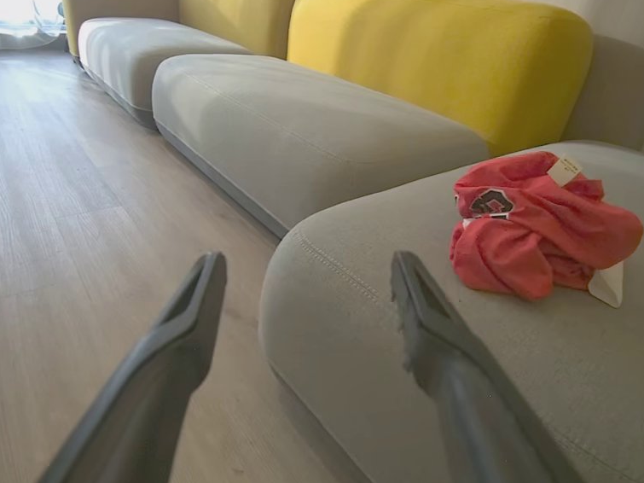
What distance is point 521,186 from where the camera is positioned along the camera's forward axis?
18.43 inches

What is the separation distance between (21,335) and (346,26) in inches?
53.76

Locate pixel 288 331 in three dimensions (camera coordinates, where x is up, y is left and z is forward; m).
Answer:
(-0.126, 0.048, 0.601)

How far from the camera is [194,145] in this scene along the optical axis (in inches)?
53.00

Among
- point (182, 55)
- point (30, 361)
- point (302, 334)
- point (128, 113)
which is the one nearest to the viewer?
point (302, 334)

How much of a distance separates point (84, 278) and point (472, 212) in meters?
0.856

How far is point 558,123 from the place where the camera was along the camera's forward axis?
1168mm

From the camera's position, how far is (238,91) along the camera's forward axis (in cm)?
116.5

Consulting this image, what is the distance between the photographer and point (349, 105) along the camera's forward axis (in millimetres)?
1099

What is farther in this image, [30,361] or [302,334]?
[30,361]

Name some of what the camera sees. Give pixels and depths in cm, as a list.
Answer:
- seat (629, 381): 38.3 cm

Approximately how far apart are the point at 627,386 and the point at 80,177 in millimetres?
1499

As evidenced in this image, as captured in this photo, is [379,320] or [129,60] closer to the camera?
[379,320]

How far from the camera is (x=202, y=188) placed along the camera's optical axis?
1392 millimetres

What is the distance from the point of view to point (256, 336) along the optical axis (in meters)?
0.860

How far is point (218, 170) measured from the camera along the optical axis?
1257mm

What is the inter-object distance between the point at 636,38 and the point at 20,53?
141.62 inches

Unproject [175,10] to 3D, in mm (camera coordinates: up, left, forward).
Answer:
(1469, 937, 2562)
